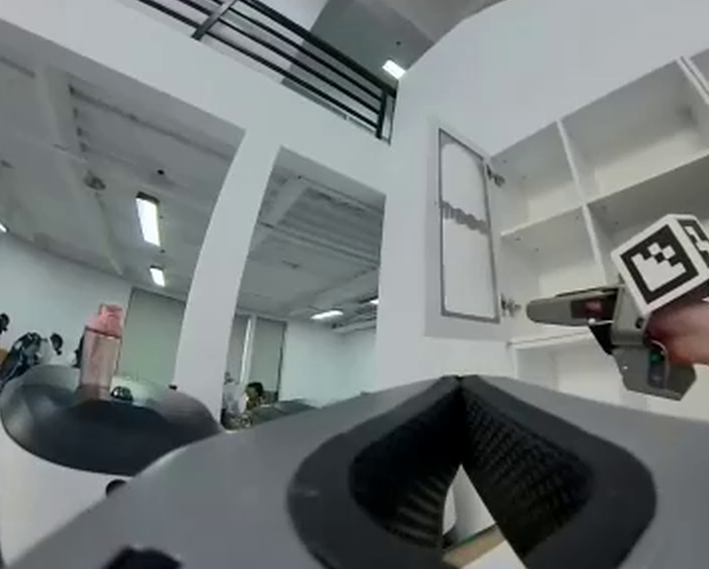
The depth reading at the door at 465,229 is 0.75 meters.
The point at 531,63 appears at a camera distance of 1.10 meters.
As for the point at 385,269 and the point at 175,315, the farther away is the point at 175,315.
